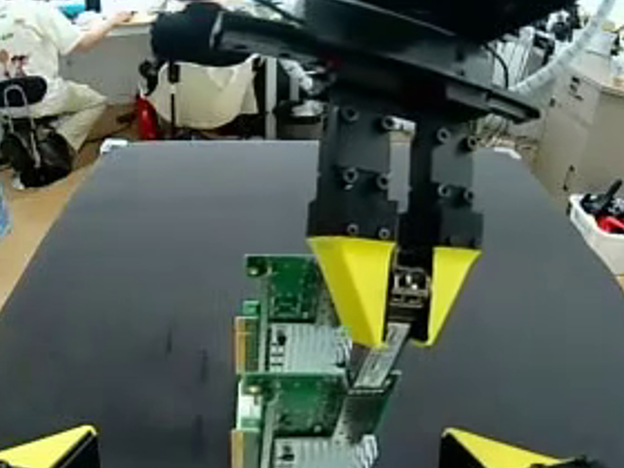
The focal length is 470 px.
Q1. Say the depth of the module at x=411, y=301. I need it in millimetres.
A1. I'd estimate 163 millimetres.

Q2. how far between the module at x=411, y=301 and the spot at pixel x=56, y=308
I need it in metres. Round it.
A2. Roughly 0.37 metres in a straight line.

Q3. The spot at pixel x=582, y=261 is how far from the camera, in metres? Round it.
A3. Roughly 0.52 metres from the viewpoint.

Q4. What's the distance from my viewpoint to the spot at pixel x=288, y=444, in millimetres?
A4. It's 192 millimetres away.

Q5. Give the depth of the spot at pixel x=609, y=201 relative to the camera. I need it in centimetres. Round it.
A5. Approximately 175 centimetres.

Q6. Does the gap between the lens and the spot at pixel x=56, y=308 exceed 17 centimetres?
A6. yes

